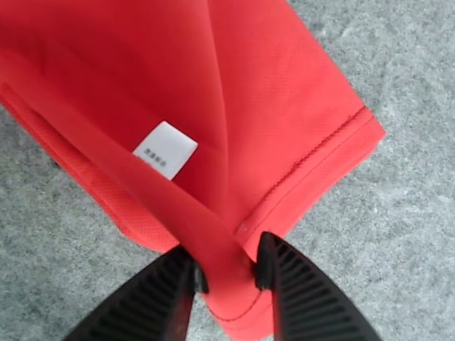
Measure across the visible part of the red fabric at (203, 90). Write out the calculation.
True size ≈ 12.8 cm
Edges: (93, 195), (290, 8)
Size in pixels = √((290 − 93)² + (195 − 8)²) = 272 px
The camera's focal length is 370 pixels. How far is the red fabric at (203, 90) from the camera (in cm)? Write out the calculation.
Distance = focal length × true size ÷ size in pixels = 370 × 12.8 ÷ 272 = 17.4 cm
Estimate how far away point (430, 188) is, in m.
0.213
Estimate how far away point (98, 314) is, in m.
0.086
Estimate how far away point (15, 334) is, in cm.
17.2
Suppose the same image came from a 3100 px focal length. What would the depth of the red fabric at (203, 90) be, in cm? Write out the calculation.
Distance = focal length × true size ÷ size in pixels = 3100 × 12.8 ÷ 272 = 145.9 cm
